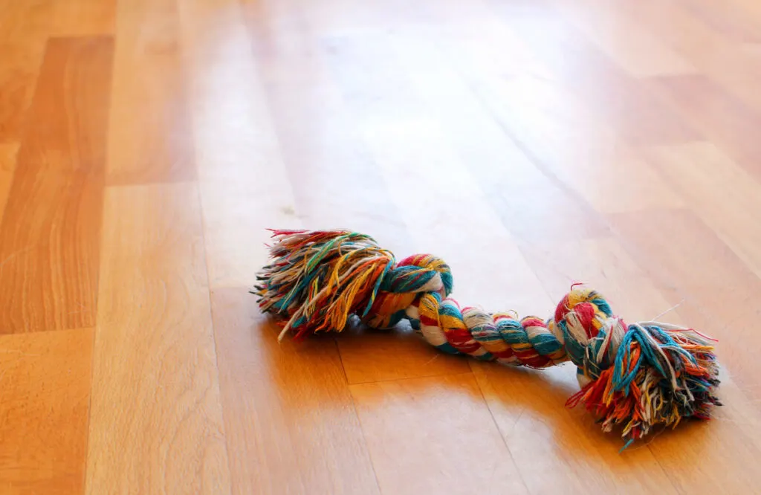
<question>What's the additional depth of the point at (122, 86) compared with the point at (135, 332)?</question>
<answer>~20.5cm</answer>
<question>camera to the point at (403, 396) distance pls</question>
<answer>~56.5cm</answer>
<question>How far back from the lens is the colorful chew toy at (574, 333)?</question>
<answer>~55.4cm</answer>
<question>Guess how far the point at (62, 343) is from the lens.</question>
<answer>~58.5cm</answer>
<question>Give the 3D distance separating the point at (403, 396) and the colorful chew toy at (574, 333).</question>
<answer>~7.5cm</answer>
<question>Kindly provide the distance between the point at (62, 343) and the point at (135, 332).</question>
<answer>~3.1cm</answer>
